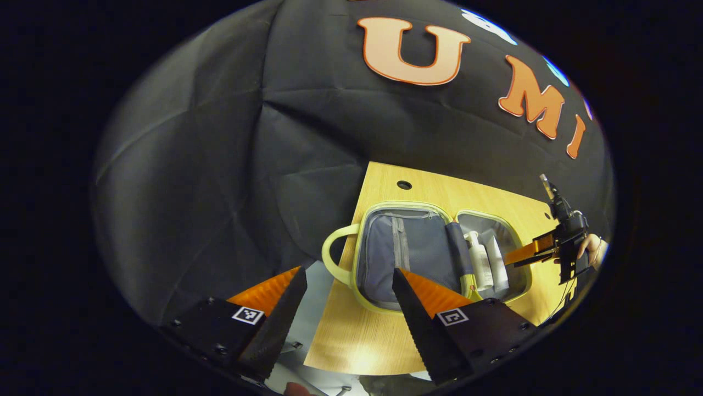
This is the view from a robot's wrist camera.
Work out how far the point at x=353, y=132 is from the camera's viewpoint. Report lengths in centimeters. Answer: 61.8 cm, roughly.
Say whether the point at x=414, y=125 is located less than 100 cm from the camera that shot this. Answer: yes
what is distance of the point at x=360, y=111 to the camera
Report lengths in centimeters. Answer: About 53.4 cm.
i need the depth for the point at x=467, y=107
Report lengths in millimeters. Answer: Roughly 383 mm from the viewpoint.
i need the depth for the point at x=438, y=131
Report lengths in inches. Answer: The camera is 20.0 in from the point at x=438, y=131.
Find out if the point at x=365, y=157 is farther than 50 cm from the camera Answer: yes
